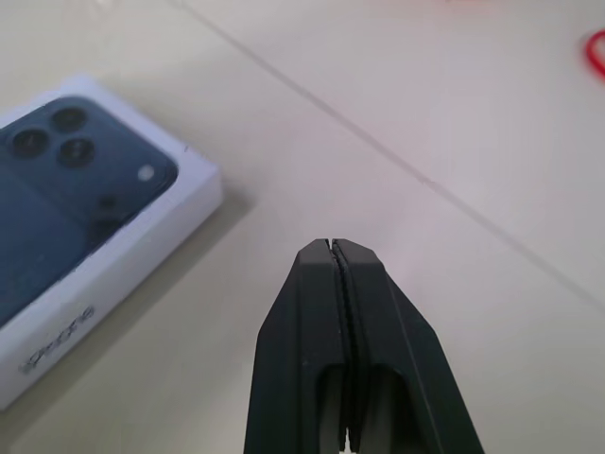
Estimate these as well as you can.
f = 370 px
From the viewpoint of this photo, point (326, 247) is 0.087 m away.
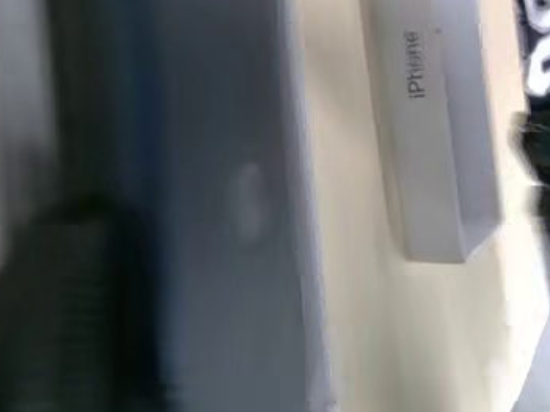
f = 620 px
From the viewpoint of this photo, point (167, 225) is 0.091 m away.
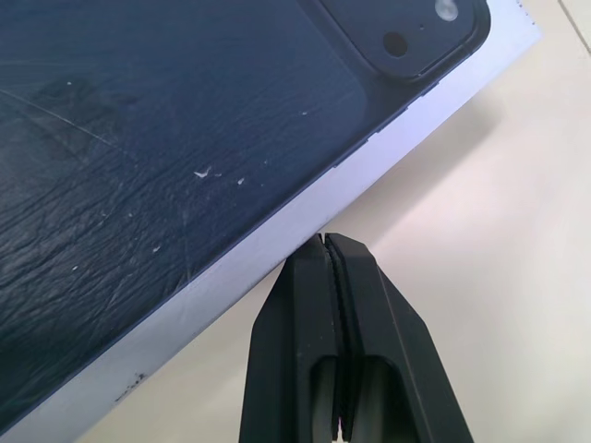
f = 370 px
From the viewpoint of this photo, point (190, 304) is 0.075 m away.
